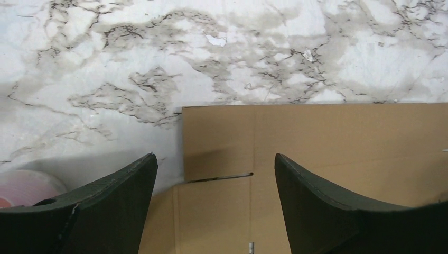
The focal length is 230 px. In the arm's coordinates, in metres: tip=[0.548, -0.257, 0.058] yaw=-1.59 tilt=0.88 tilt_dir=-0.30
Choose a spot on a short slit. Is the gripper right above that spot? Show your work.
Short slit: pixel (219, 178)
Where the gripper would land: (202, 151)
Offset right in the picture ~ 0.014 m
Offset up in the picture ~ -0.023 m
Picture right, in the arm's axes = (cos(yaw), sin(yaw)) = (cos(-1.59), sin(-1.59)) = (-0.019, -1.000)
Picture up, in the arm's axes = (-sin(yaw), cos(yaw)) = (1.000, -0.019)
Move = offset right * picture right + offset up * picture up = 0.014 * (-0.019, -1.000) + (-0.023) * (1.000, -0.019) = (-0.023, -0.014) m
New position = tip + move = (0.548, -0.257) + (-0.023, -0.014) = (0.525, -0.271) m
Length of the move = sqrt((-0.023)**2 + (-0.014)**2) = 0.027 m
Lined up (within 0.02 m)? 0.027 >= 0.02, so no
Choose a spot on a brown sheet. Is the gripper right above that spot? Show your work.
Brown sheet: pixel (317, 143)
Where the gripper would land: (202, 151)
Offset right in the picture ~ 0.110 m
Offset up in the picture ~ 0.003 m
Picture right, in the arm's axes = (cos(yaw), sin(yaw)) = (cos(-1.59), sin(-1.59)) = (-0.019, -1.000)
Picture up, in the arm's axes = (-sin(yaw), cos(yaw)) = (1.000, -0.019)
Move = offset right * picture right + offset up * picture up = 0.110 * (-0.019, -1.000) + 0.003 * (1.000, -0.019) = (0.001, -0.110) m
New position = tip + move = (0.548, -0.257) + (0.001, -0.110) = (0.549, -0.367) m
Length of the move = sqrt(0.001**2 + (-0.110)**2) = 0.110 m
Lined up (within 0.02 m)? 0.110 >= 0.02, so no
